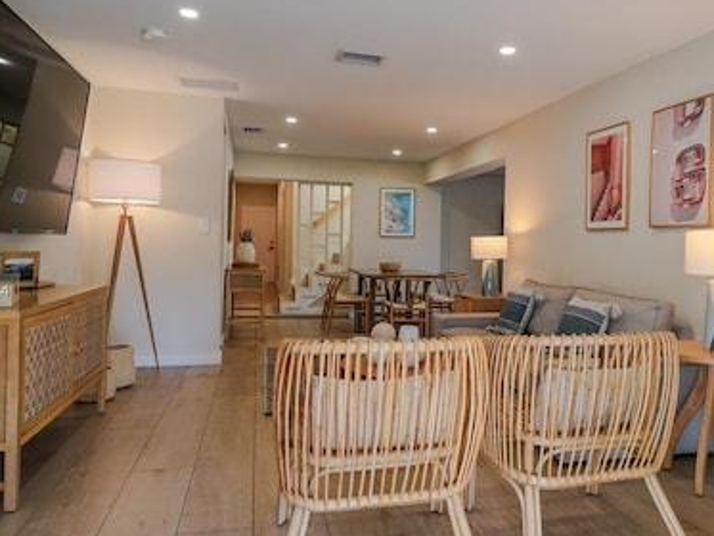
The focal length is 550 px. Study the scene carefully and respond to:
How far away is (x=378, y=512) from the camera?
2.23 meters

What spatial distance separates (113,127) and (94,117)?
0.15 meters

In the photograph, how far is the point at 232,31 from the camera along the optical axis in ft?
10.8

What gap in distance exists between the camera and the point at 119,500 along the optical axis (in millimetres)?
2293

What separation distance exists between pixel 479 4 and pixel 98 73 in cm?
291

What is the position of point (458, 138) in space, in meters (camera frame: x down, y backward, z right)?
(-1.44, -6.25, 1.15)

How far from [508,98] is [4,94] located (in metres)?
3.51

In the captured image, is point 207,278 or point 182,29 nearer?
point 182,29

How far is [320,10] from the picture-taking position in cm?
298

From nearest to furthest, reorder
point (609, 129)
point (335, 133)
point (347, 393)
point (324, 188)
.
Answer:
point (347, 393) < point (609, 129) < point (335, 133) < point (324, 188)

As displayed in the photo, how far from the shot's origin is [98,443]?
2978 mm

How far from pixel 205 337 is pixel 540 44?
350cm

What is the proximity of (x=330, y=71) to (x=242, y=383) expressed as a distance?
94.6 inches

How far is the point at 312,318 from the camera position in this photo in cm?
809

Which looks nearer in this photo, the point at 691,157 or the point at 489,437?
the point at 489,437

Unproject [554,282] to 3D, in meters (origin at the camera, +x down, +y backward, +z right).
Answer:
(0.13, -4.60, 1.67)

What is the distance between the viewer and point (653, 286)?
345 centimetres

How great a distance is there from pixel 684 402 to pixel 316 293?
649cm

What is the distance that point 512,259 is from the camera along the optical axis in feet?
17.5

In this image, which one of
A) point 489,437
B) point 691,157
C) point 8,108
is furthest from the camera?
point 691,157

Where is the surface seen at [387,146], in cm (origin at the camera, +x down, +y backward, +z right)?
(-148, -683, 38)

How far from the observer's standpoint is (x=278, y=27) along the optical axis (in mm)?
3226

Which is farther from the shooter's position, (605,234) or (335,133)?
(335,133)
